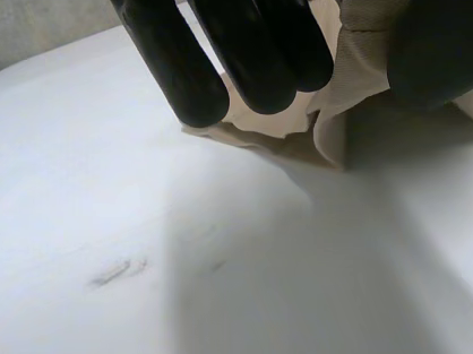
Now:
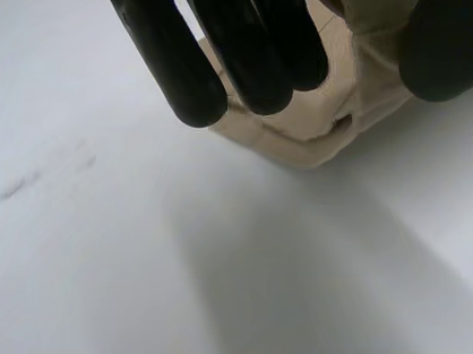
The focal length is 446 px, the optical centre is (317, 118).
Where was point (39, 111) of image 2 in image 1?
[167, 171]
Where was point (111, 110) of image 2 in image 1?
[255, 190]
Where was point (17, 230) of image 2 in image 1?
[95, 347]
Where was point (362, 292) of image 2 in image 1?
out of view
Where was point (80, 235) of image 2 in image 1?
out of view
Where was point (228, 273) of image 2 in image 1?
out of view
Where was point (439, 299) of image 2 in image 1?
out of view
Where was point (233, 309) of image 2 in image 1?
out of view
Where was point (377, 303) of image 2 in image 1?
out of view
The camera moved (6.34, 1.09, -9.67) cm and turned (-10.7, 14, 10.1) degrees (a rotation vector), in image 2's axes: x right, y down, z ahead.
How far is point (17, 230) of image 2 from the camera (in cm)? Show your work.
Same point in image 1: (95, 347)
Lens distortion: small
Without the rotation = (95, 347) rotated by (10.7, -14, -10.1) degrees = (9, 322)
Disparity in y = 322 − 230 = 92 px
Pixels from centre = 322 − 118 = 204 px
Depth = (focal length × move down − pixels from centre × move ahead) ÷ disparity = (446 × 1.09 − 204 × (-9.67)) ÷ 92 = (486.14 − (-1972.68)) ÷ 92 = 2458.82 ÷ 92 = 26.7 cm
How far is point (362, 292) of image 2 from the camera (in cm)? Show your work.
Same point in image 1: out of view, so can't triangulate
Depth by eye ≈ 19.8 cm
